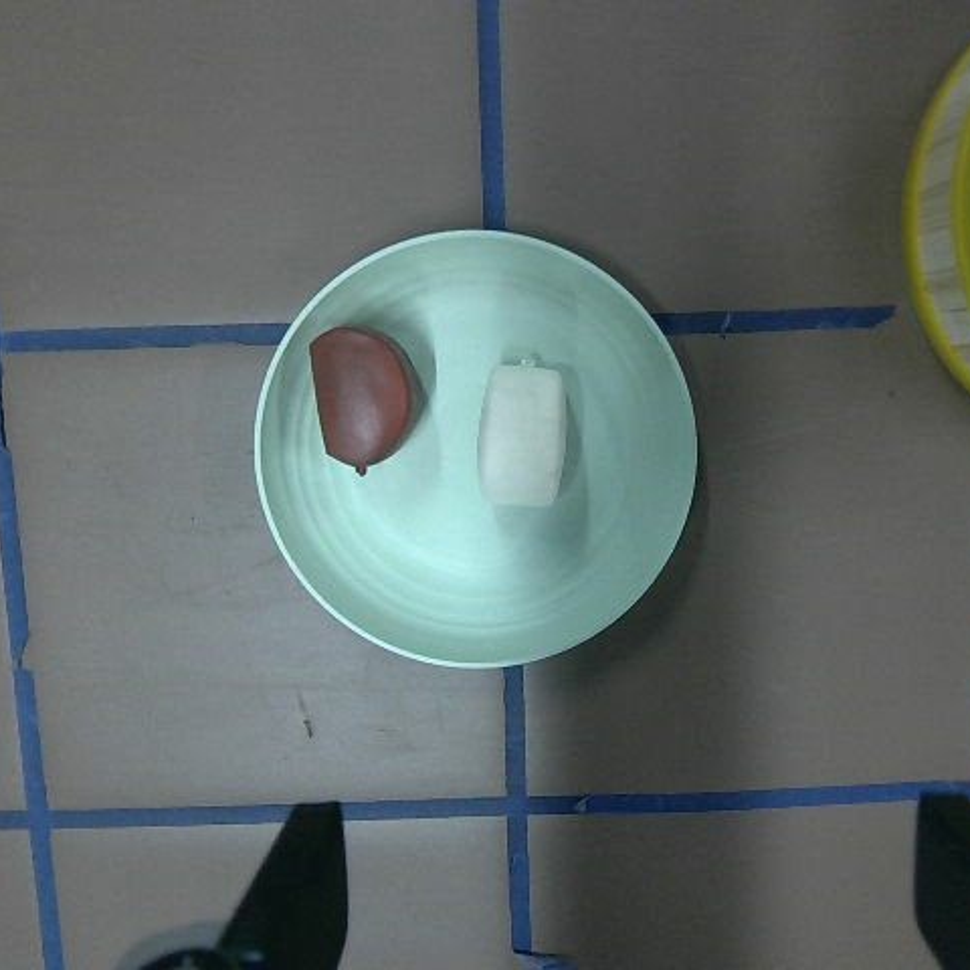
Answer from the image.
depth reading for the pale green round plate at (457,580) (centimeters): 45
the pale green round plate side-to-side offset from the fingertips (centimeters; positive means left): 6
